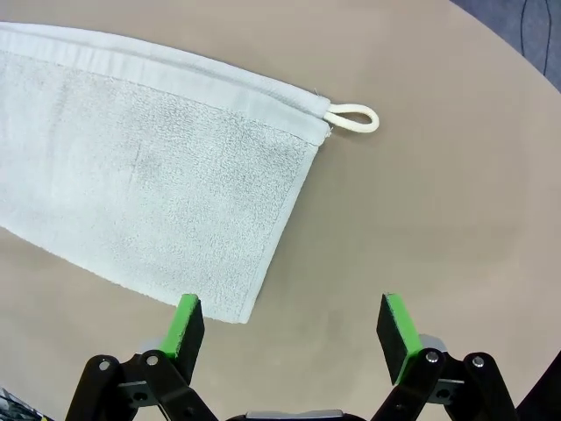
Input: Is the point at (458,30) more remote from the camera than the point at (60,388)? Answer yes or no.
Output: no
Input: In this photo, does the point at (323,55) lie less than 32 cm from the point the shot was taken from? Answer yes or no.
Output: yes
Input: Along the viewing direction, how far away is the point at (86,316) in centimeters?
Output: 24 cm
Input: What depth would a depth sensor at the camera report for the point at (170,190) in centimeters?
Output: 21 cm
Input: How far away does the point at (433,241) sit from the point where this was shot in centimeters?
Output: 23 cm
